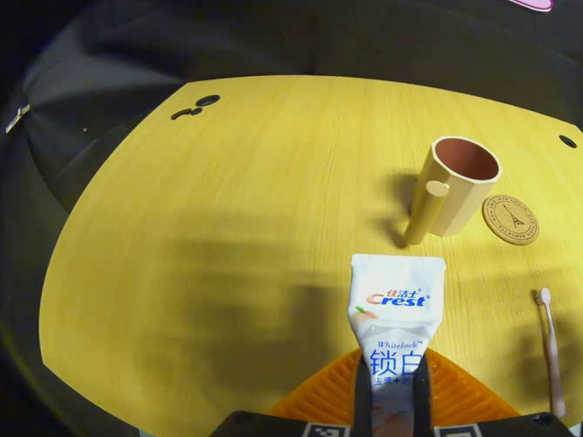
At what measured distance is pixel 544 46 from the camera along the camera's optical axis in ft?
0.963

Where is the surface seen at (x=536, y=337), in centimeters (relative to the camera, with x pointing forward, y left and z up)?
(18.4, -24.3, -14.8)

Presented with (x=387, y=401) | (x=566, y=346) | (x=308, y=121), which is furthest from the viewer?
(x=308, y=121)

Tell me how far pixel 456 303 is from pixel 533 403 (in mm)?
160

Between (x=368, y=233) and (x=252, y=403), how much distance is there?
0.233m

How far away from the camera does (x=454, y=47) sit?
39.8cm

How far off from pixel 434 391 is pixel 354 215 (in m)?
0.249

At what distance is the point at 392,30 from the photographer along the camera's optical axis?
408 mm

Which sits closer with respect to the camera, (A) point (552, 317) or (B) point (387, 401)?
(B) point (387, 401)

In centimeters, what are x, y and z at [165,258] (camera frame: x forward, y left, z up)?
(30.5, 15.3, -4.8)

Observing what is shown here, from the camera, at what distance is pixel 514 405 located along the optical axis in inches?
5.74

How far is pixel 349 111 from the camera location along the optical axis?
0.463 m

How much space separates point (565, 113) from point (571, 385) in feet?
2.368

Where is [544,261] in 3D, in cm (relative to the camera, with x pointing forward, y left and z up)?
(23.7, -30.7, -6.1)

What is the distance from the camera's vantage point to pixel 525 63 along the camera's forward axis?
1.159 ft

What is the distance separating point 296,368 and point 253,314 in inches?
2.75

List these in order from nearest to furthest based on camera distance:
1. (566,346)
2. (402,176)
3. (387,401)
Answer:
(387,401)
(566,346)
(402,176)

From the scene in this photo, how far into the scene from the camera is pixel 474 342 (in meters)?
0.201

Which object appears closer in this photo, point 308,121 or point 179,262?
point 179,262

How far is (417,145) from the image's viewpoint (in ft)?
1.284

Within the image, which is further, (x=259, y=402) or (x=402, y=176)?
(x=402, y=176)

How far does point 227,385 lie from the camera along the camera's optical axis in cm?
21.2

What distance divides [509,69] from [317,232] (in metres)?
0.569
